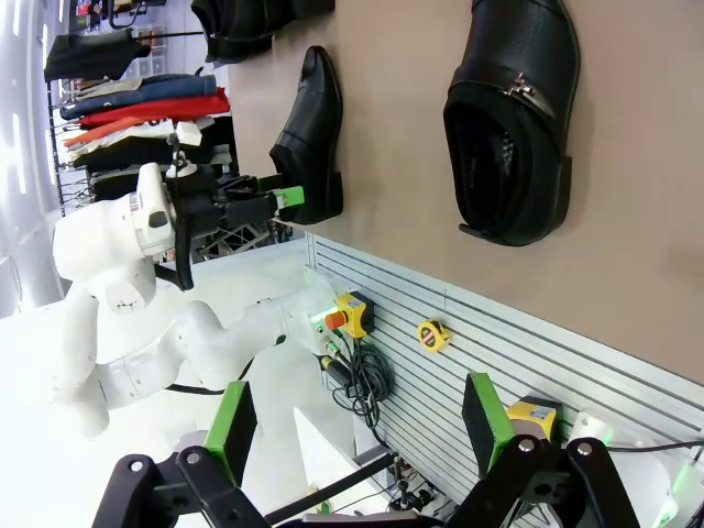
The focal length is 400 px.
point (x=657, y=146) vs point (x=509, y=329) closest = point (x=657, y=146)
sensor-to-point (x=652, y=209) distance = 24.7 centimeters
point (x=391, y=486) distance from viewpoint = 86.8 centimeters
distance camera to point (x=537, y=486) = 9.0 centimeters
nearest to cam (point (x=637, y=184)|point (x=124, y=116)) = point (x=637, y=184)
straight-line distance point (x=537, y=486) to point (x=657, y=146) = 27.6 centimeters
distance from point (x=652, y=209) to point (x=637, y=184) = 2.4 centimeters
